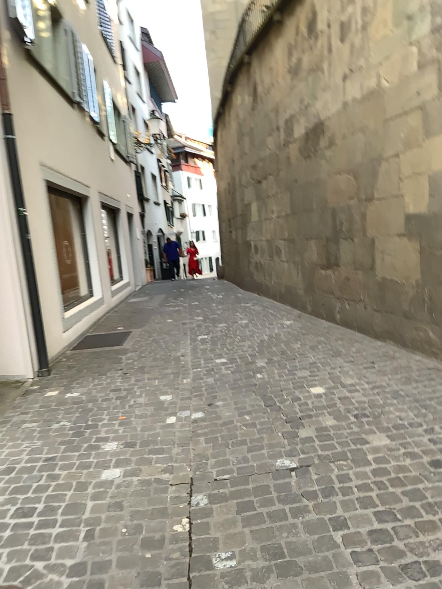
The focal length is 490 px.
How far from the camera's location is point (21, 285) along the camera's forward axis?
4621mm

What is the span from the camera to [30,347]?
463 cm

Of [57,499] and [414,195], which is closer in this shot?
[57,499]

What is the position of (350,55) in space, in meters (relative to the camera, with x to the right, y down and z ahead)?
(1.25, -2.25, 4.74)

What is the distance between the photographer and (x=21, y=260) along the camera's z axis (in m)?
4.67

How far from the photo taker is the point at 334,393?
3.34 metres

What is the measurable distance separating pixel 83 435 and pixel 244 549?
1565 mm

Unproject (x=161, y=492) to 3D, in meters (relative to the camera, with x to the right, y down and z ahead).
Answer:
(-0.29, 1.00, 2.41)

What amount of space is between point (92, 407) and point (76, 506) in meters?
1.34

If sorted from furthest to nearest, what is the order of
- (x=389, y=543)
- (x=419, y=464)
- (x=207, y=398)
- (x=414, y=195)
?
(x=414, y=195) → (x=207, y=398) → (x=419, y=464) → (x=389, y=543)

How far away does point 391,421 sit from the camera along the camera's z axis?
2818 millimetres

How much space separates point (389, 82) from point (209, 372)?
2.87 m

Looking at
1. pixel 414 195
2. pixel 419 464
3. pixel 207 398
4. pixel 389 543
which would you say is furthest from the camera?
pixel 414 195

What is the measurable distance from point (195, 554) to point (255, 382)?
1.94 m

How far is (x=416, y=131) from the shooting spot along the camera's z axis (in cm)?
382

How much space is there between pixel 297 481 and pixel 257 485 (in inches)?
7.4

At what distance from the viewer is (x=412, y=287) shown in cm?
404

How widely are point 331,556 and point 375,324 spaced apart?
9.97 ft

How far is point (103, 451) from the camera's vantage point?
9.52 ft

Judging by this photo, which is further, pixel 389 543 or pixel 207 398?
pixel 207 398

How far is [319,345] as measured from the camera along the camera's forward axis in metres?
4.52

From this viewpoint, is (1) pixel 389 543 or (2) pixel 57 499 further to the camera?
(2) pixel 57 499

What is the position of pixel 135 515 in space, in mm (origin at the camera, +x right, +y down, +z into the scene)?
(-383, 1036, 2238)
